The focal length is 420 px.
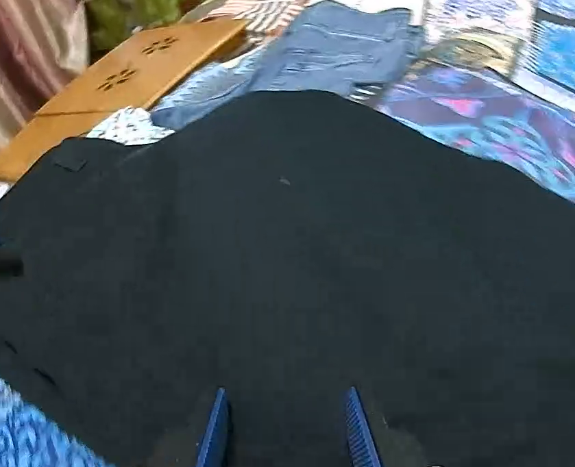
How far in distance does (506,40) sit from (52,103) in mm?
788

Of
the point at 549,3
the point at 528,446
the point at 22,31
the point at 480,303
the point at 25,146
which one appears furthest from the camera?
the point at 22,31

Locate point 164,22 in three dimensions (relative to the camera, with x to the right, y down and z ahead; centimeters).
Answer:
(-44.2, -79.3, 138.5)

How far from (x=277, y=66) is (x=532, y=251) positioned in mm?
431

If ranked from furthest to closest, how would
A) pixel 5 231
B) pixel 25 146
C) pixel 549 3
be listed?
pixel 25 146 > pixel 549 3 > pixel 5 231

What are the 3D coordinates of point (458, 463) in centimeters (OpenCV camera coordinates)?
(4.8, 6.2, 9.8)

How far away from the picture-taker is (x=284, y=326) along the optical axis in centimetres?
13.9

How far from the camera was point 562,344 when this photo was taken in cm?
12.2

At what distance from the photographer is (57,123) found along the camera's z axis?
65.6 cm

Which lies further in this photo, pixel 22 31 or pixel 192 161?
pixel 22 31

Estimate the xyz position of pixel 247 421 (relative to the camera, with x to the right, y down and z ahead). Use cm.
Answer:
(-1.2, 5.4, 11.4)

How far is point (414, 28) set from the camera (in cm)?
47.7

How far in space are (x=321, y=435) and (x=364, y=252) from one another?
7.3 centimetres

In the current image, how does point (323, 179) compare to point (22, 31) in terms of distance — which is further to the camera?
point (22, 31)

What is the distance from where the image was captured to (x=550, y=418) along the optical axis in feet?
0.34

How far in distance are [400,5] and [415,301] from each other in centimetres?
57.3

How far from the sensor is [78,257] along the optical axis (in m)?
0.19

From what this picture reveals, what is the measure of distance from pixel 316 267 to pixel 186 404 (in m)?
0.07

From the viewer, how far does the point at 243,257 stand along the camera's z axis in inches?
6.47

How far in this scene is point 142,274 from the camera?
0.17 m

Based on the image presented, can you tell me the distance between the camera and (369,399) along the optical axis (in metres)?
0.10

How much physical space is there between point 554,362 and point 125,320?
15.6 centimetres

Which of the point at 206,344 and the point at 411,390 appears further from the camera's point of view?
the point at 206,344
